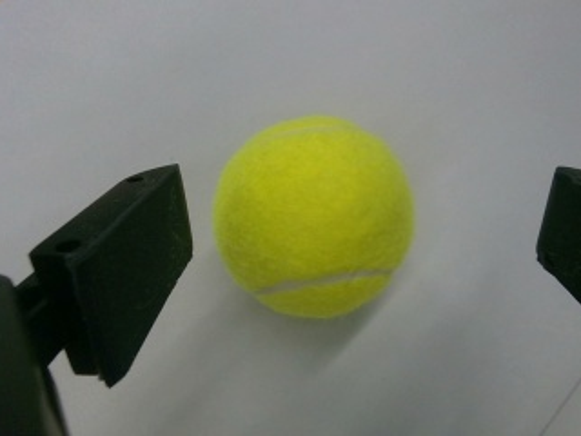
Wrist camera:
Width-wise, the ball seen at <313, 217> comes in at 0.061 metres.
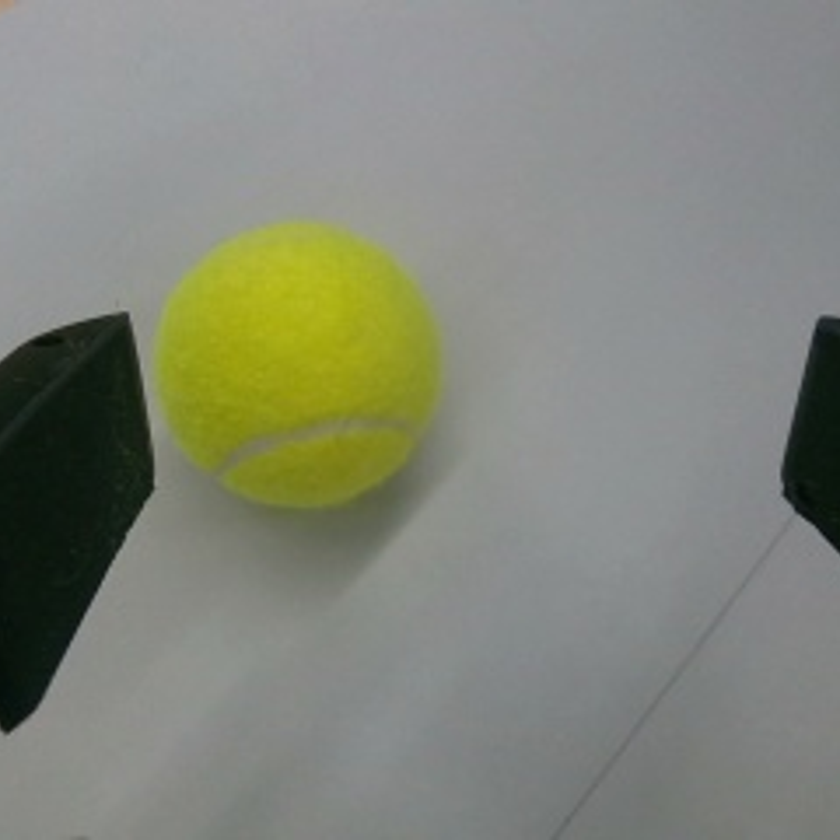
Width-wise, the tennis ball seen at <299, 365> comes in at 0.062 metres.
